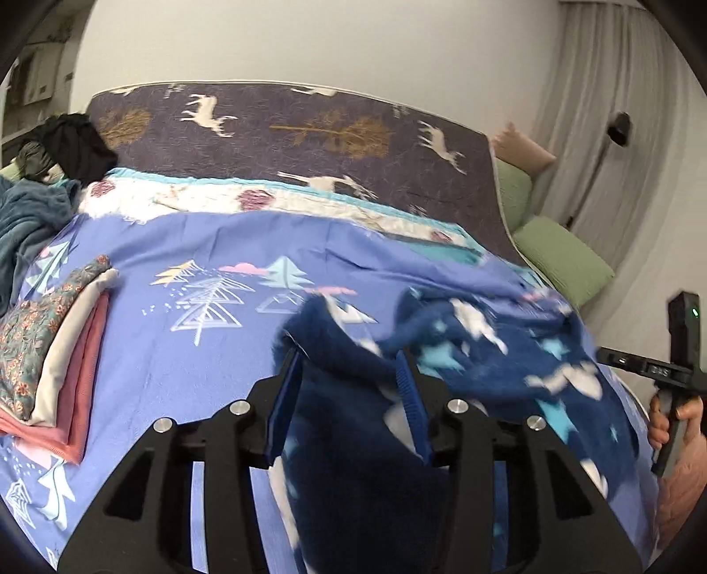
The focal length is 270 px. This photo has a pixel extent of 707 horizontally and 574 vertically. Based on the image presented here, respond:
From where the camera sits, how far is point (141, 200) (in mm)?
547

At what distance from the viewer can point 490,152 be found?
113.4cm

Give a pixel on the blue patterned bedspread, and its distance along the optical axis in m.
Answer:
[186,247], 0.476 m

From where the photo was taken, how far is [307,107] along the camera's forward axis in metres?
0.884

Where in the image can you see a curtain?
(619, 133)

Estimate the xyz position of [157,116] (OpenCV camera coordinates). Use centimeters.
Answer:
(-74.9, -66.0, 69.6)

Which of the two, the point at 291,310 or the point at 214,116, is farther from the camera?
the point at 214,116

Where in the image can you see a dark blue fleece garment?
(477, 349)

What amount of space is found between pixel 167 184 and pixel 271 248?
0.422 metres

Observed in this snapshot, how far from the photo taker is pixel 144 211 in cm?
52.5

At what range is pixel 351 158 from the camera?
915 mm

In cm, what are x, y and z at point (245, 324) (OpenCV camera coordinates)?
(-11.9, 4.2, 28.9)

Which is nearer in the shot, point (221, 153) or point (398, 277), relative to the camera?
point (398, 277)

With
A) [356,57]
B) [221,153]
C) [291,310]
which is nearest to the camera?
[291,310]

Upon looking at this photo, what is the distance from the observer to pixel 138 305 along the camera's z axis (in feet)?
0.991

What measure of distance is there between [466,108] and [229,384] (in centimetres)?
150.4

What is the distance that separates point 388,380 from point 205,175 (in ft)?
2.623

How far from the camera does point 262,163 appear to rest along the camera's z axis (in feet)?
2.571

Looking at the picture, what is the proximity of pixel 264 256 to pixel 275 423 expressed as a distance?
1.677ft

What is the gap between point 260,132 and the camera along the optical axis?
2.728ft

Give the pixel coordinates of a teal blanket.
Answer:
[27, 221]
